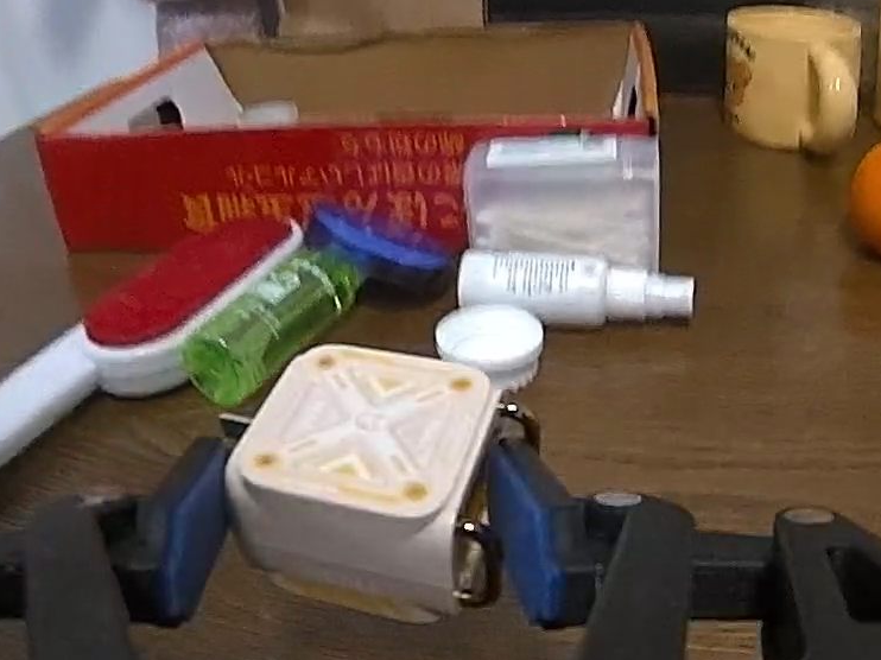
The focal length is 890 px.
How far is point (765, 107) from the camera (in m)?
0.527
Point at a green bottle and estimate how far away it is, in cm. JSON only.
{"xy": [235, 354], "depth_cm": 32.4}
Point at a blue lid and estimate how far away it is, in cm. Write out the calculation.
Pixel: (387, 252)
Endpoints: (307, 228), (448, 269)
Size in the image = √((448 − 307)² + (269 − 228)²) = 147 px
True size ≈ 6.4 cm
Depth = focal length × true size / size in the image = 890 × 6.4 / 147 = 38.7 cm
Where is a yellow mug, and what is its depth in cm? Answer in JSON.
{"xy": [788, 58], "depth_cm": 50.3}
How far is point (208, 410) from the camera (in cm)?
33.3
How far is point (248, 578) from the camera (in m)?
0.248
